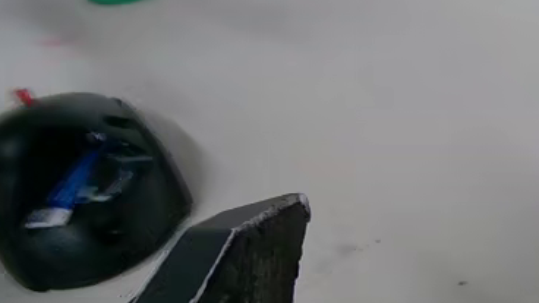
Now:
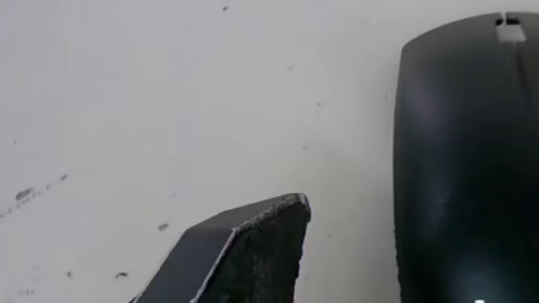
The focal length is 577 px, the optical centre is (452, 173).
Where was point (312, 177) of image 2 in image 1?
out of view
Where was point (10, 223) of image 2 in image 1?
[333, 267]
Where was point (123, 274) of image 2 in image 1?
out of view
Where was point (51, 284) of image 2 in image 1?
out of view
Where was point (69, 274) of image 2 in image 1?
out of view
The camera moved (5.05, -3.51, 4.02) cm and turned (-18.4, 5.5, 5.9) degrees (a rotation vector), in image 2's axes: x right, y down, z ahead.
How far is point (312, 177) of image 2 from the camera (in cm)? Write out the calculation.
Match in image 1: out of view, so can't triangulate
Depth ≈ 13.2 cm
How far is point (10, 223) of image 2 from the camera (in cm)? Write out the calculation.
Match in image 1: (333, 267)
Lens distortion: too large to triangulate
Depth ≈ 13.3 cm
